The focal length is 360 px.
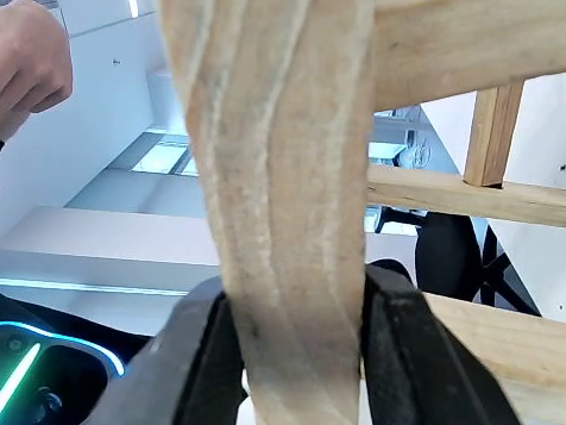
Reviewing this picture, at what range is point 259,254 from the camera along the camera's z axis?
7.4 cm

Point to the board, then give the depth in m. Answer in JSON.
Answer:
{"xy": [277, 160], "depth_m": 0.068}

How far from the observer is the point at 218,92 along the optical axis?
0.218ft

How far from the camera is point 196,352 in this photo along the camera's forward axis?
6.3 centimetres

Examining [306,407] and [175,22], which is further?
[306,407]

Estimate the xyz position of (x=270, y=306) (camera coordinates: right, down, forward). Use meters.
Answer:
(-0.003, 0.020, 0.077)

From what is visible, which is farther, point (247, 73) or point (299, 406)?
point (299, 406)

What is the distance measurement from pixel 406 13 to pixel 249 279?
0.221ft

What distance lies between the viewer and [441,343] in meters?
0.061

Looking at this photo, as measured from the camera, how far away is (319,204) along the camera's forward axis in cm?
6.9

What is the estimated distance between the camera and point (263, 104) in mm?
66

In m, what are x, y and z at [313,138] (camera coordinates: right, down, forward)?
(0.006, -0.013, 0.066)

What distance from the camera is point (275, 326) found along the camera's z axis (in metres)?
0.079

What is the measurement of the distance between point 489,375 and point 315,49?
0.063 metres

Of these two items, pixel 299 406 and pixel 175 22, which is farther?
pixel 299 406

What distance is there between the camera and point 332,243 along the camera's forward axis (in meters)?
0.071

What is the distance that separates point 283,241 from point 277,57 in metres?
0.033
